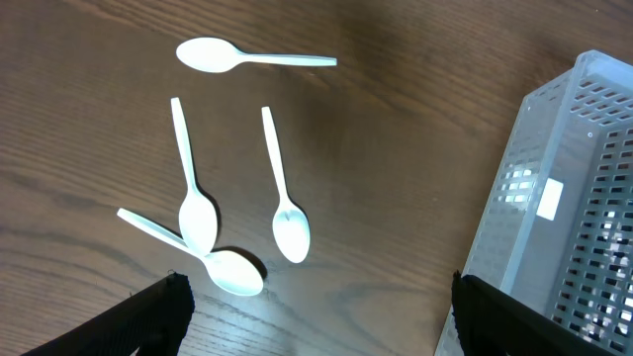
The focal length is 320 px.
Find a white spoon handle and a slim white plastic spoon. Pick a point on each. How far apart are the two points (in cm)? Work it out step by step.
White spoon handle: pixel (176, 109), depth: about 34.2 cm
Slim white plastic spoon: pixel (231, 271), depth: about 32.8 cm
Offset across the image: about 18.1 cm
Depth offset = 34.2 - 32.8 = 1.4 cm
Straight-line distance = sqrt(offset across the image^2 + depth offset^2) = sqrt(18.1^2 + 1.4^2) = 18.2 cm
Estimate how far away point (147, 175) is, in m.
0.335
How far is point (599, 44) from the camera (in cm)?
38.9
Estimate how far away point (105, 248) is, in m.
0.326
